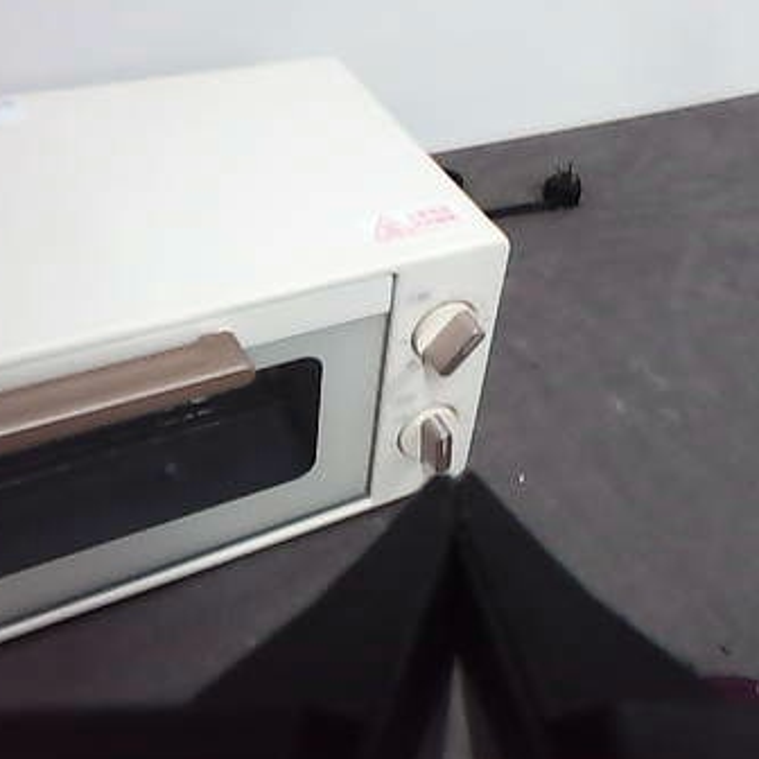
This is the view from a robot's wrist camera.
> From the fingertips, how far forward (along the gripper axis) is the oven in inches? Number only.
10.8
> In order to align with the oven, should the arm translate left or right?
left
